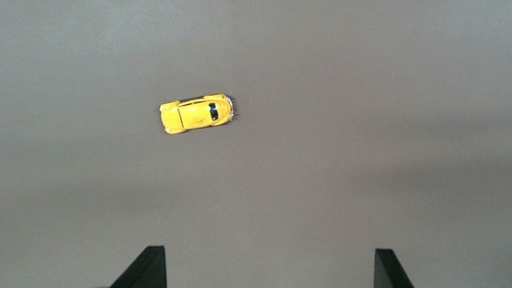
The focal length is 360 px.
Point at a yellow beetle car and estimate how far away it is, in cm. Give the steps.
Position in the image: (211, 110)
Opposite edges: (162, 119), (232, 106)
Apparent size = √((232 - 162)² + (119 - 106)²) = 71 px
Real size ≈ 10.5 cm
Depth = focal length × real size / apparent size = 360 × 10.5 / 71 = 53.2 cm
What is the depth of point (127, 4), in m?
0.510
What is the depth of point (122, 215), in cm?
58.1
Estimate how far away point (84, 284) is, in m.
0.608
